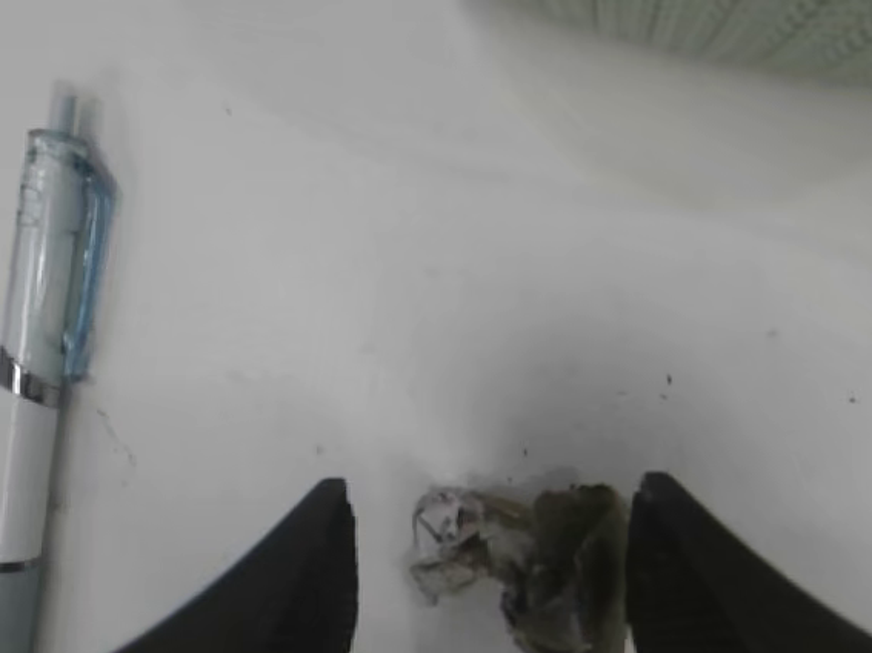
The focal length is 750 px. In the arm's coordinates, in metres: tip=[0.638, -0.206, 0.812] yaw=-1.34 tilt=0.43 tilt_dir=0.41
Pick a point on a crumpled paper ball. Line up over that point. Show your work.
Crumpled paper ball: pixel (531, 592)
Going straight down, the gripper lands at: (496, 468)
Error right in the picture ~ 0.007 m
Error up in the picture ~ -0.014 m
Picture right, in the arm's axes = (cos(yaw), sin(yaw)) = (cos(-1.34), sin(-1.34)) = (0.229, -0.973)
Picture up, in the arm's axes = (-sin(yaw), cos(yaw)) = (0.973, 0.229)
Move = error right * picture right + error up * picture up = 0.007 * (0.229, -0.973) + (-0.014) * (0.973, 0.229) = (-0.012, -0.010) m
New position = tip + move = (0.638, -0.206) + (-0.012, -0.010) = (0.626, -0.216) m
Distance to move = sqrt((-0.012)**2 + (-0.010)**2) = 0.016 m
Lined up already (within 0.02 m)? 0.016 < 0.02, so yes
